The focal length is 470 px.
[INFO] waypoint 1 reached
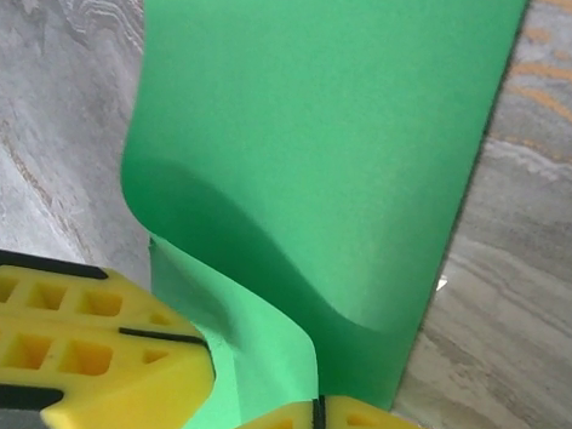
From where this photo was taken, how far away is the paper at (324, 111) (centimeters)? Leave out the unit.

9.1

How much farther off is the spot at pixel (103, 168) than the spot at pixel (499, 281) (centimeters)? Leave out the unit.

9.7

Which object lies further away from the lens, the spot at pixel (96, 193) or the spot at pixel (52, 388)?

spot at pixel (96, 193)

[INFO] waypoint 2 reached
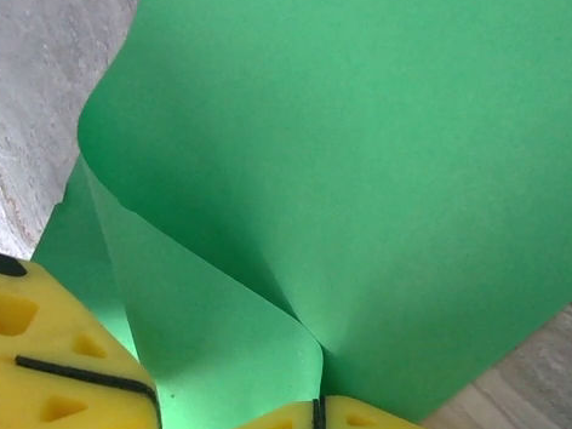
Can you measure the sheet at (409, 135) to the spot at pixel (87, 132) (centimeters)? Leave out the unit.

8.5

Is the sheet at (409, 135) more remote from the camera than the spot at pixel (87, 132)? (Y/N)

N

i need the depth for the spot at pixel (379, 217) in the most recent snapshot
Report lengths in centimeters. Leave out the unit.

7.7

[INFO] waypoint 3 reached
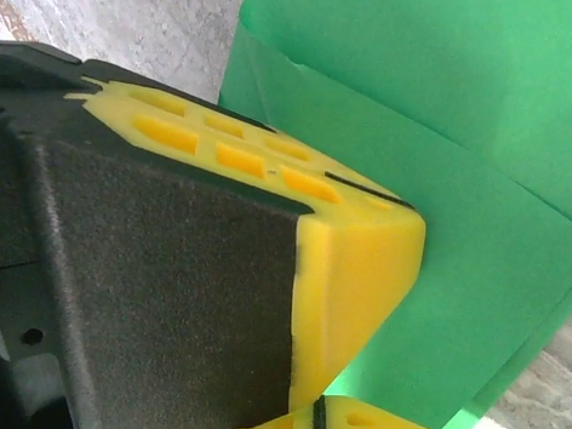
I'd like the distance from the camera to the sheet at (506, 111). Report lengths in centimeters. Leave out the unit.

8.2

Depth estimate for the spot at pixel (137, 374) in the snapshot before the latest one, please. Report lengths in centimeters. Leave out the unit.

8.1

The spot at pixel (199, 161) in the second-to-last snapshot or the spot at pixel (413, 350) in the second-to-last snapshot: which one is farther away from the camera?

spot at pixel (199, 161) in the second-to-last snapshot

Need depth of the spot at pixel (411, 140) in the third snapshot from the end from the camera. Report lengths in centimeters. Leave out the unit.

7.8

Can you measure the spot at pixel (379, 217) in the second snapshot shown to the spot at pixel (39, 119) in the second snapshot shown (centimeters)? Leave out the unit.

11.3

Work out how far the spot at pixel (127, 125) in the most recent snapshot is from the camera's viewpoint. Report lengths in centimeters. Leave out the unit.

6.7

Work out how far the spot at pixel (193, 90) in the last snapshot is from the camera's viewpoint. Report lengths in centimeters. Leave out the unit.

13.3

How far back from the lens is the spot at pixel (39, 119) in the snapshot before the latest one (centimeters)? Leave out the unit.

14.3

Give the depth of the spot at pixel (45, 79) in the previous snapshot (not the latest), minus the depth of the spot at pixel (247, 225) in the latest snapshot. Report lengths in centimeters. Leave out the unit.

7.5

